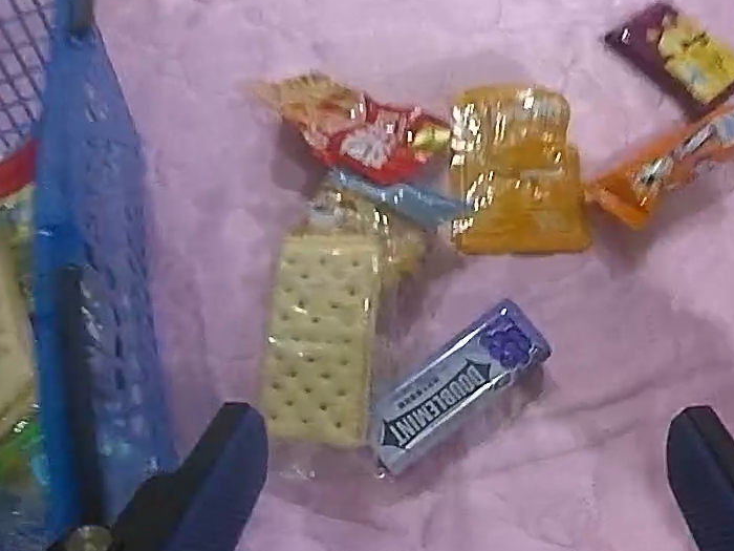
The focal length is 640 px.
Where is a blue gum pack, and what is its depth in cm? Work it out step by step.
Pixel: (461, 387)
Endpoints: (372, 445), (534, 325)
Size in pixels = √((534 − 372)² + (445 − 325)²) = 202 px
Physical size ≈ 7.4 cm
Distance from the camera = focal length × physical size / size in pixels = 640 × 7.4 / 202 = 23.4 cm
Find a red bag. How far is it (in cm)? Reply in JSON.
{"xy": [365, 133], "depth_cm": 27.4}
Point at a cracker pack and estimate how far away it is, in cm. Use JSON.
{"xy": [320, 338], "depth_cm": 22.3}
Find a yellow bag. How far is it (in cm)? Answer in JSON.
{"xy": [519, 172], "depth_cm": 28.8}
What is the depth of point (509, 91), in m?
0.310
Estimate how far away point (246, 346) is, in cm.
24.7
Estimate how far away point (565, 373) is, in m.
0.250
